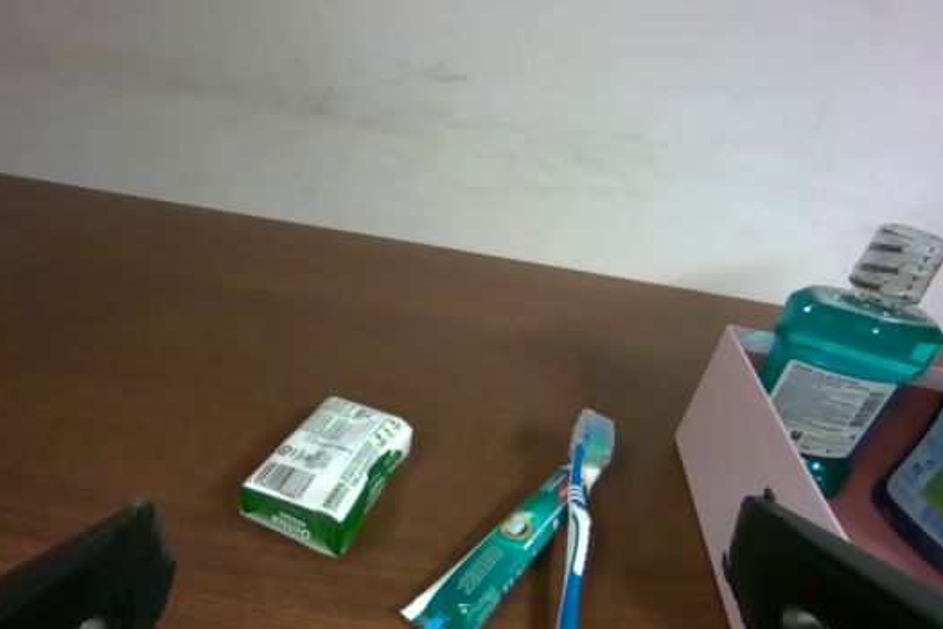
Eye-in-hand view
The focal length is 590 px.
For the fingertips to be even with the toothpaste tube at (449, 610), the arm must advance 10cm.
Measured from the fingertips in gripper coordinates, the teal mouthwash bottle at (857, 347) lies 21cm to the right, 7cm down and 20cm forward.
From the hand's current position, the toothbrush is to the right.
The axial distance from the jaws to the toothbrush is 21cm.
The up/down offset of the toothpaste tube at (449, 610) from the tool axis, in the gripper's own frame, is 15cm down.
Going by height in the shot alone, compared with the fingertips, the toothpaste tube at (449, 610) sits lower.
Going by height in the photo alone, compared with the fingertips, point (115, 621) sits lower.
